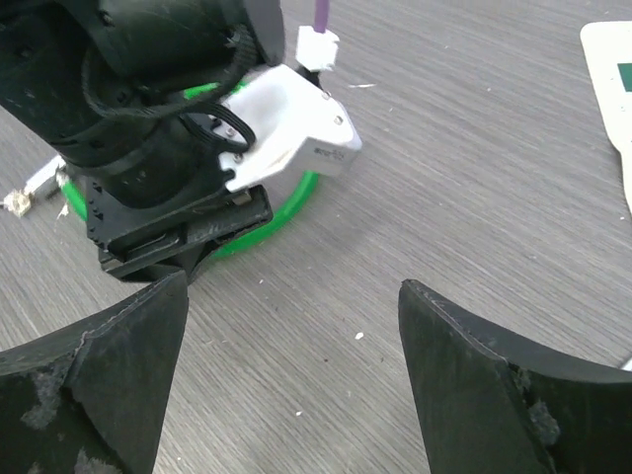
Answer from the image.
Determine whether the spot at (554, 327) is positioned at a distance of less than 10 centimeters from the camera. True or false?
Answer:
False
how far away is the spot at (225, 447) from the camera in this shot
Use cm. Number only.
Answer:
25.5
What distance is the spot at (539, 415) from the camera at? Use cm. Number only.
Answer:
6.4
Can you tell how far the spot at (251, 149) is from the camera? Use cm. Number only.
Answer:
22.4
